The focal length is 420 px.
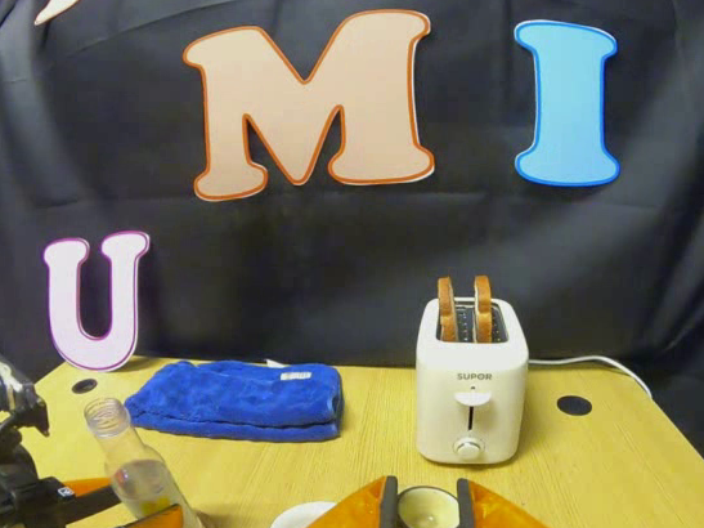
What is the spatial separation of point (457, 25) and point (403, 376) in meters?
0.64

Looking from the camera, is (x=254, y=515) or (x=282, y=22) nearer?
(x=254, y=515)

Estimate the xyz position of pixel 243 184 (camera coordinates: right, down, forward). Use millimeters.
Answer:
(-173, -143, 626)

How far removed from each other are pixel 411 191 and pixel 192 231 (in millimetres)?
376

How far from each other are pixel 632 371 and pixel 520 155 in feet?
1.49

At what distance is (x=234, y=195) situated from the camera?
0.64 meters

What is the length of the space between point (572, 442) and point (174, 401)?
1.810 ft

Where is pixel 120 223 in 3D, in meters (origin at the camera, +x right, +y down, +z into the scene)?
(-0.442, -0.098, 0.689)

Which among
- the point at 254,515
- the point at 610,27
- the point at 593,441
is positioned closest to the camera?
the point at 254,515

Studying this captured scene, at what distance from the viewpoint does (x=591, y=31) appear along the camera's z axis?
17.89 inches

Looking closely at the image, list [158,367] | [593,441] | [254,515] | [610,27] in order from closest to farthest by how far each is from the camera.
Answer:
[254,515]
[593,441]
[610,27]
[158,367]

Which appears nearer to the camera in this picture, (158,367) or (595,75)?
(595,75)

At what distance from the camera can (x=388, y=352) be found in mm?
675

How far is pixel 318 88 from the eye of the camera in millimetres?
560

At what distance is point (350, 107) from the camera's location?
56.6 cm

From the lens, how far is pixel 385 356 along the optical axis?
678mm

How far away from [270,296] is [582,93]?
0.61 meters

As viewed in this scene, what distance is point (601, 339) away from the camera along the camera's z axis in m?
0.57

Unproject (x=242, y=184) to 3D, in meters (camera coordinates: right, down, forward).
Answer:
(-0.175, -0.143, 0.626)

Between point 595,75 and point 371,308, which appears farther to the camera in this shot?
point 371,308

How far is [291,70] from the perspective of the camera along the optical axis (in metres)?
0.56

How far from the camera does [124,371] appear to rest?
680 millimetres

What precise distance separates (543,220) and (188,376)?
60.7cm
